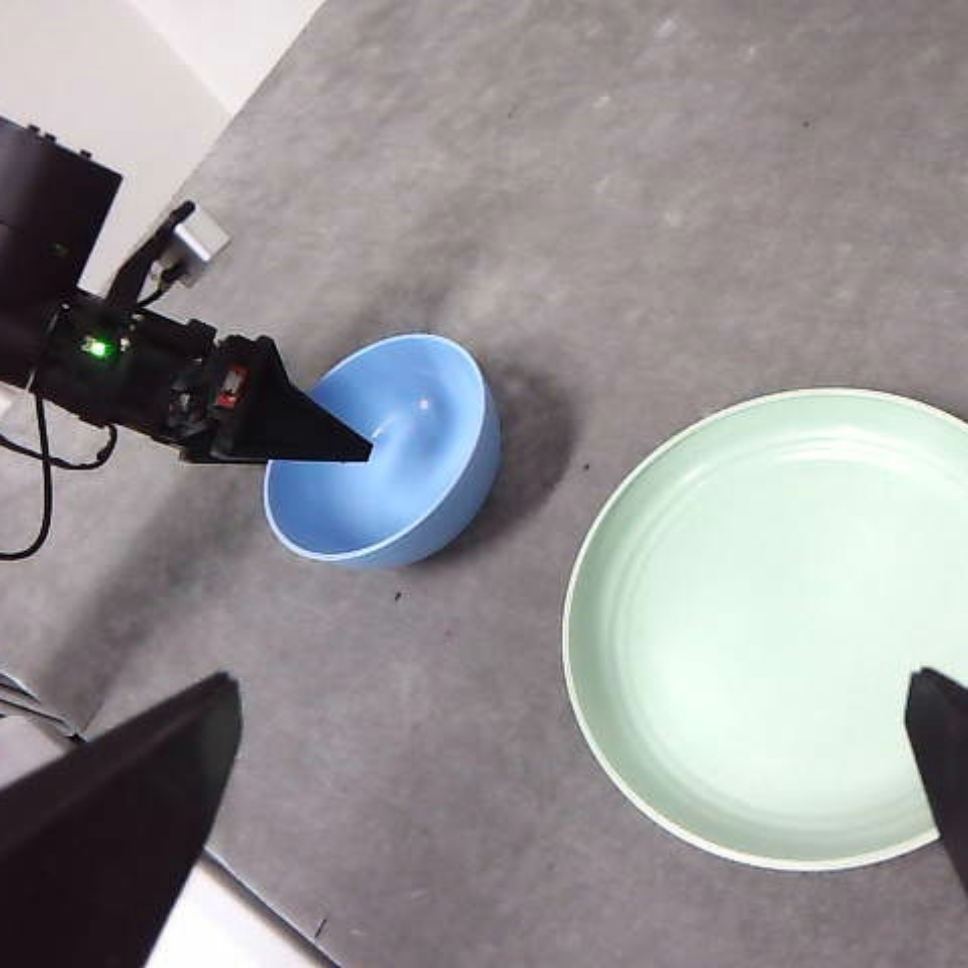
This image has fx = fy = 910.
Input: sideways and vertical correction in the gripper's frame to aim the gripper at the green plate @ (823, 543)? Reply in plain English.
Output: Aligning the claw with the green plate @ (823, 543) in the gripper's frame takes 106 mm right and 92 mm down.
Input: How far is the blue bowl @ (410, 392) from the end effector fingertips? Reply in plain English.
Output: The blue bowl @ (410, 392) lies roughly 406 mm from the fingertips.
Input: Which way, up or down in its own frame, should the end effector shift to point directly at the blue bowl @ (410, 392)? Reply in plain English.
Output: In the gripper's frame, the vertical direction toward the blue bowl @ (410, 392) is down.
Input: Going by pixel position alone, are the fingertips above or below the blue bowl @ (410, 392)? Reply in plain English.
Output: The fingertips appear below the blue bowl @ (410, 392) in the shot.
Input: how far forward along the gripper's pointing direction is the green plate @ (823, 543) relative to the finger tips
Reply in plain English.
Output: The fingertips would draw level with the green plate @ (823, 543) after a forward move of 247 mm.
